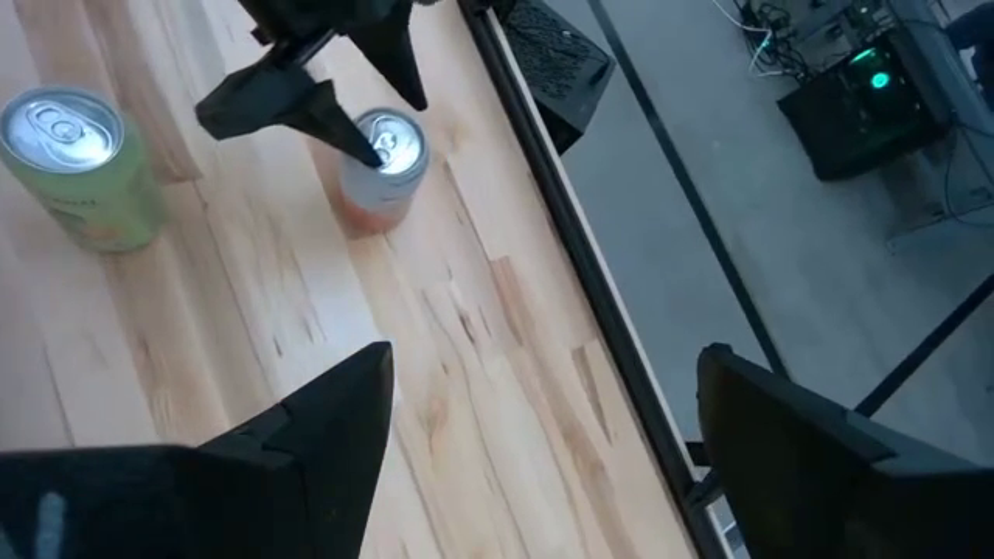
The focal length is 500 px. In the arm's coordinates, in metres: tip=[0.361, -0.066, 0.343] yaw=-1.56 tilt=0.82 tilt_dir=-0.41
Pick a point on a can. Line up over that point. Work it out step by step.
Can: at (73, 149)
Spot straight below the gripper: (341, 446)
Error right in the picture ~ -0.180 m
Error up in the picture ~ 0.146 m
Picture right, in the arm's axes = (cos(yaw), sin(yaw)) = (cos(-1.56), sin(-1.56)) = (0.011, -1.000)
Picture up, in the arm's axes = (-sin(yaw), cos(yaw)) = (1.000, 0.011)
Move = error right * picture right + error up * picture up = -0.180 * (0.011, -1.000) + 0.146 * (1.000, 0.011) = (0.144, 0.182) m
Target = tip + move = (0.361, -0.066) + (0.144, 0.182) = (0.505, 0.116) m
Distance to move = sqrt(0.144**2 + 0.182**2) = 0.232 m
Already lined up (within 0.02 m)? 0.232 >= 0.02, so no
